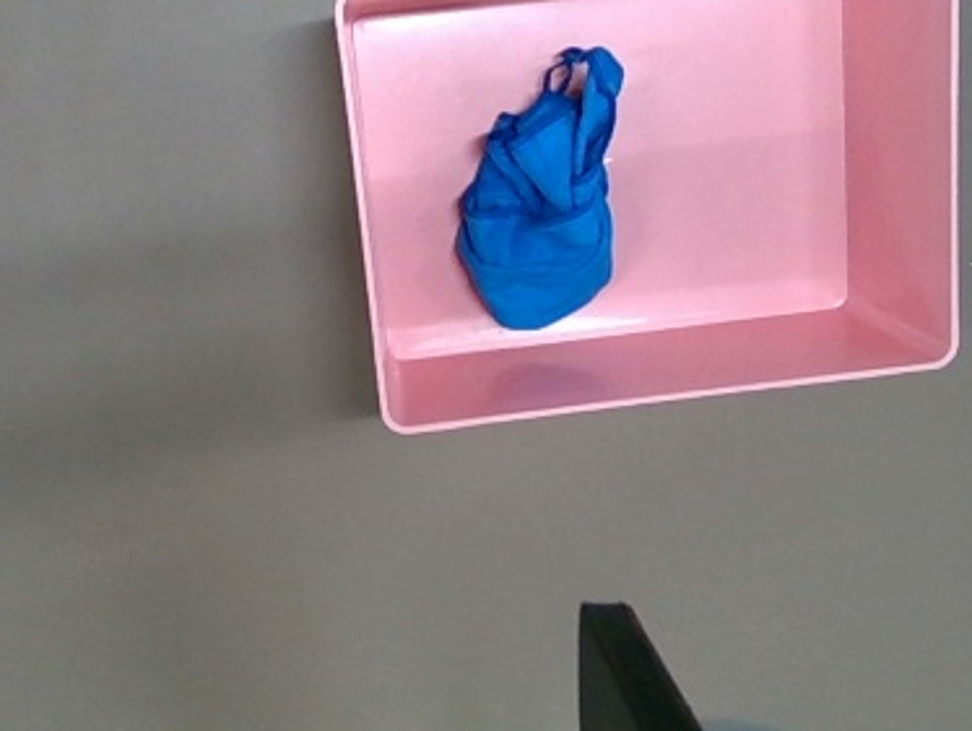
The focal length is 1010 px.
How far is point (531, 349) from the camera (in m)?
0.633
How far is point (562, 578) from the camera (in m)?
0.673
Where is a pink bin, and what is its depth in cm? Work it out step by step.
Position in the image: (786, 139)
Opposite edges: (360, 210), (954, 144)
Apparent size = sqrt((954 - 360)^2 + (210 - 144)^2) = 598 px
Physical size: about 33.0 cm
Depth = focal length * physical size / apparent size = 1010 * 33.0 / 598 = 55.7 cm
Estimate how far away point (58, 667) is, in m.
0.678
